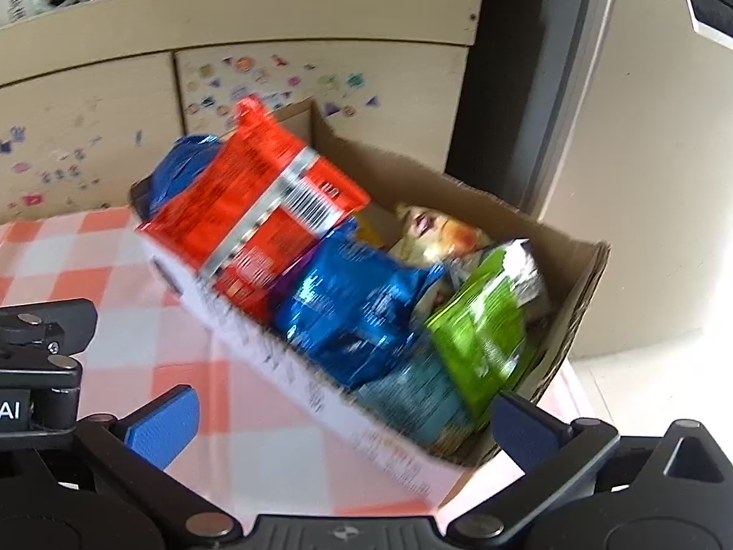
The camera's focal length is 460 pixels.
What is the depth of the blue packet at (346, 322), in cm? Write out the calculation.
Real size ≈ 6.7 cm
Edges: (319, 365), (389, 255)
Apparent size = sqrt((389 - 319)^2 + (365 - 255)^2) = 130 px
Depth = focal length * real size / apparent size = 460 * 6.7 / 130 = 23.7 cm
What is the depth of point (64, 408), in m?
0.074
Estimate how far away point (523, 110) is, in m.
0.439
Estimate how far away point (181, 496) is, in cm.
6.2
